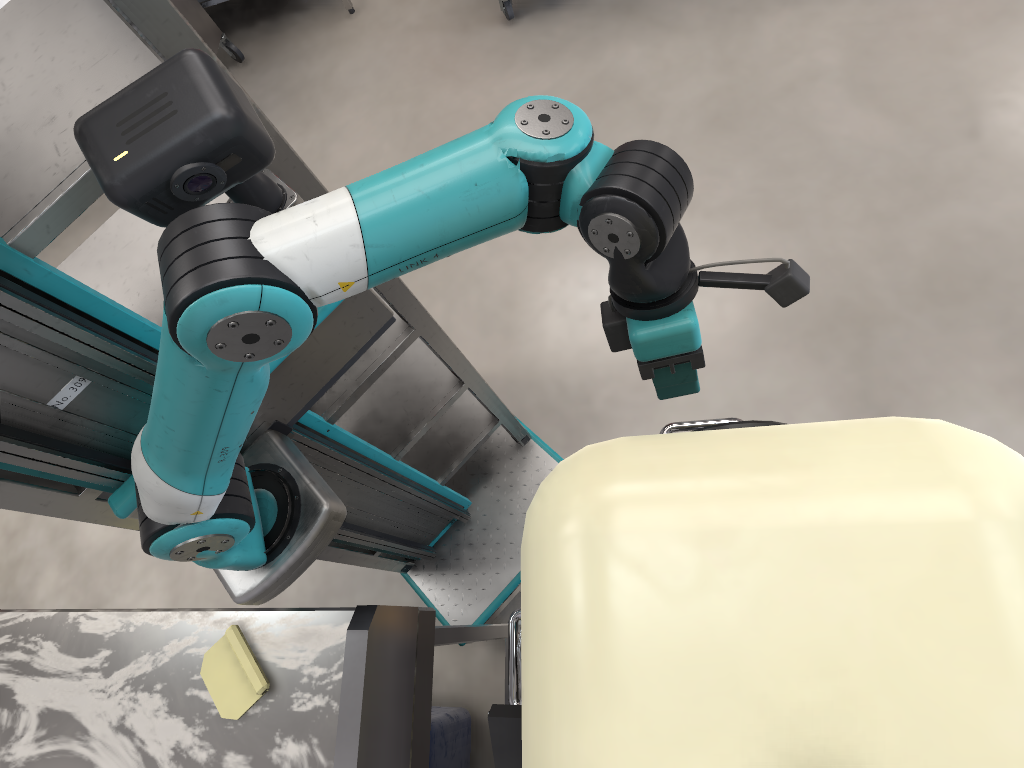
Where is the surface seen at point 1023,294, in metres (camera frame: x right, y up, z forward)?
(1.427, 0.250, 1.621)

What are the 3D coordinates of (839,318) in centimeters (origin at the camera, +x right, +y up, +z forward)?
(97.6, 19.5, 173.1)

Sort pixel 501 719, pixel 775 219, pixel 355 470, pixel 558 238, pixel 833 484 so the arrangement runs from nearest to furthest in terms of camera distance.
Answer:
pixel 833 484
pixel 501 719
pixel 355 470
pixel 775 219
pixel 558 238

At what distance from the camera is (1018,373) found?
155.3cm

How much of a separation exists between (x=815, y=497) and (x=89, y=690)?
1199 mm

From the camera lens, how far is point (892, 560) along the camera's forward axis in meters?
0.21

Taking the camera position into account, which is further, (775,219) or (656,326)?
(775,219)

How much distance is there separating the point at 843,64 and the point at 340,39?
225.2 centimetres

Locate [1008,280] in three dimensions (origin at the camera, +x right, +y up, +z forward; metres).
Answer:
(1.405, 0.293, 1.645)

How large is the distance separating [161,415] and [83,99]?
34.9 cm

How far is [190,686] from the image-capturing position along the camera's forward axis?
0.92 m

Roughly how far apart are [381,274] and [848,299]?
5.705ft

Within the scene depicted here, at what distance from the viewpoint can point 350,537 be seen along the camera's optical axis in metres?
1.22

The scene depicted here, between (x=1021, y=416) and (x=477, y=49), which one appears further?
(x=477, y=49)

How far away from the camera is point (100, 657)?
0.98m

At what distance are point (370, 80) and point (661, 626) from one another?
9.788 feet

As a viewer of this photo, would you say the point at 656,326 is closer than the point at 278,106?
Yes

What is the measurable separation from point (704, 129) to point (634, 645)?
2241 mm

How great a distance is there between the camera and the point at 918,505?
21.3 cm

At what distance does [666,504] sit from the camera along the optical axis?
9.32 inches

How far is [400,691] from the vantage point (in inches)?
31.17

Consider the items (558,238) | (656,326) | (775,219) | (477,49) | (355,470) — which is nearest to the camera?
(656,326)

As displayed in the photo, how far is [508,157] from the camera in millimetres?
394
